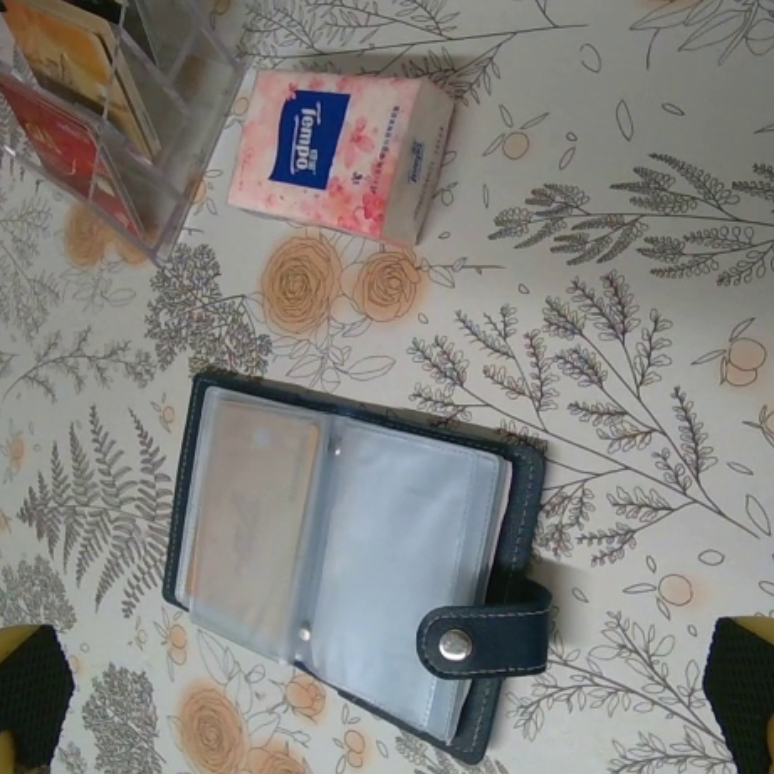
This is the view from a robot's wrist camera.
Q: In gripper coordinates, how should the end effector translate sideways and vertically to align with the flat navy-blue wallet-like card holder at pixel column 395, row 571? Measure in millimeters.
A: 5 millimeters right / 75 millimeters down
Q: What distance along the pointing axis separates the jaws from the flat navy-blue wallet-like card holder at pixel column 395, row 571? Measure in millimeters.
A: about 108 millimeters
